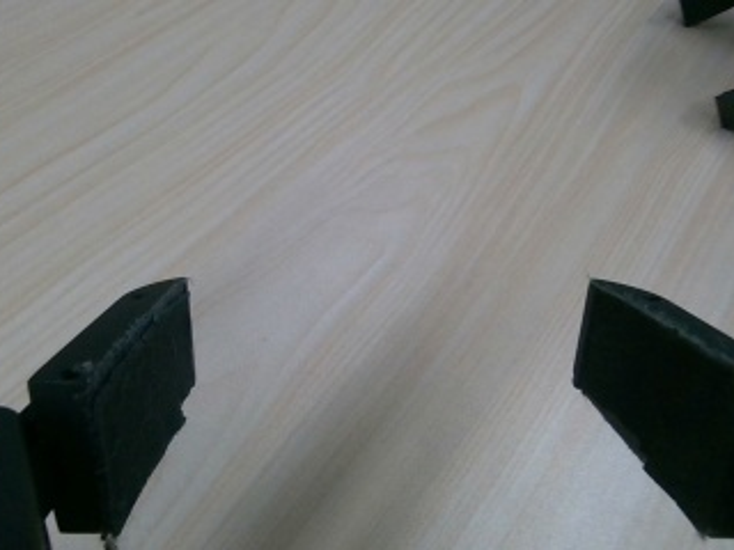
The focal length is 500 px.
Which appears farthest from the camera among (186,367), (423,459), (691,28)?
(691,28)

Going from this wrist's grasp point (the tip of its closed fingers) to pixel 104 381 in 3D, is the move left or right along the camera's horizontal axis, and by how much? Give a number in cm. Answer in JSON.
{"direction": "left", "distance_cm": 3.9}

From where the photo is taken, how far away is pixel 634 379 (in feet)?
0.28

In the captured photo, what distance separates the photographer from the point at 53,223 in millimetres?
201

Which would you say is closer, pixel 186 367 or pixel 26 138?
pixel 186 367

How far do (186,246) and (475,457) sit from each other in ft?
0.46

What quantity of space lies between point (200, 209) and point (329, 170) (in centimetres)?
6.1

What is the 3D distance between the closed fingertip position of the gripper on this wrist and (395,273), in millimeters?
96

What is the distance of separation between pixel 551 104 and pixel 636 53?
77 mm

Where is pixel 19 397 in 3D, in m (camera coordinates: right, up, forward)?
(-0.122, -0.043, 0.168)

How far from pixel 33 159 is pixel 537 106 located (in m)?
0.25

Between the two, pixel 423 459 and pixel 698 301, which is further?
pixel 698 301

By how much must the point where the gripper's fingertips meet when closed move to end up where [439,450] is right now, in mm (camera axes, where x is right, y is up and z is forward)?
(22, -55, 64)

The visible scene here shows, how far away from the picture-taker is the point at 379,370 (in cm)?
18.9

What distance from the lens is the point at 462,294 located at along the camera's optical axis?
0.21 meters

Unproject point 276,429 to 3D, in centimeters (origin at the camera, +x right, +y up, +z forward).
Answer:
(-3.2, -5.5, 17.4)

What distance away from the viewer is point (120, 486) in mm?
68

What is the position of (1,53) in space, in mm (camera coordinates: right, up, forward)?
(-187, 113, 243)

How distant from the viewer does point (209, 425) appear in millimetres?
172

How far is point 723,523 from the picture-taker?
0.233 feet

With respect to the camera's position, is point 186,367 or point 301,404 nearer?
point 186,367

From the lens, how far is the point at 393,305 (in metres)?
0.20

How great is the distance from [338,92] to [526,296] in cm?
13.8

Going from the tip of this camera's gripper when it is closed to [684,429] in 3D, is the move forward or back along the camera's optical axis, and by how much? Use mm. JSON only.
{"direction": "back", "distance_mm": 38}

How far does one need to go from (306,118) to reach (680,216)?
0.608 ft

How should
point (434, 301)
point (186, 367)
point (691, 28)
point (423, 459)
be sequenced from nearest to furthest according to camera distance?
point (186, 367), point (423, 459), point (434, 301), point (691, 28)

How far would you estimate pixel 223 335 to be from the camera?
7.39 inches
